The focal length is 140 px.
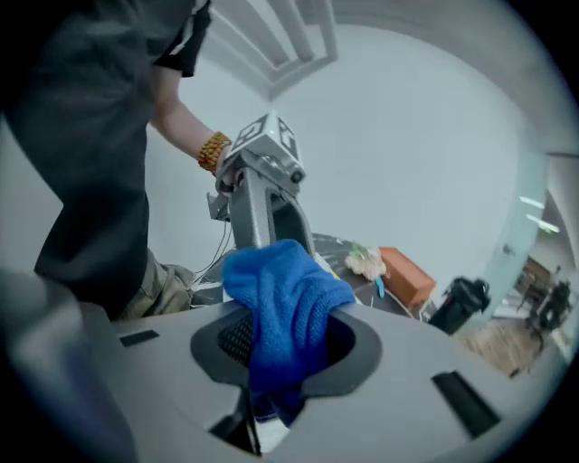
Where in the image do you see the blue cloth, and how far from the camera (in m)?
(285, 307), 0.071 m

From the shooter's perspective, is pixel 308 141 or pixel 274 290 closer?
pixel 274 290

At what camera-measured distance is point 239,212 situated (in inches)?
4.67

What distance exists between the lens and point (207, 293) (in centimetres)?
28.9

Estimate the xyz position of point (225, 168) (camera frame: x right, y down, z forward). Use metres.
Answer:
(-0.070, -0.066, 0.136)

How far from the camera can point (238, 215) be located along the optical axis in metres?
0.118

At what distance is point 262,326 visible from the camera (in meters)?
0.066

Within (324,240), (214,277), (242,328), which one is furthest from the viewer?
(324,240)

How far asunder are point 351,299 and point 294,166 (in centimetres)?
15.6

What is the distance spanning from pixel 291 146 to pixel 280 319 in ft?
0.613

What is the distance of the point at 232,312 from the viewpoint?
67 mm

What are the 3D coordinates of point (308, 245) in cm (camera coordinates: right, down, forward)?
(2.3, 1.9, 15.3)

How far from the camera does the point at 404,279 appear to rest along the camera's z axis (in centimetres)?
35.2

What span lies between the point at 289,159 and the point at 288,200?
0.051 m

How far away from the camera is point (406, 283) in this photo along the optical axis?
0.342m

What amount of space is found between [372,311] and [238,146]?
7.67 inches

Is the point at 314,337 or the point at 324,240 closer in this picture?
the point at 314,337

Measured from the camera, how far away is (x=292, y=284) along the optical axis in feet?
0.259
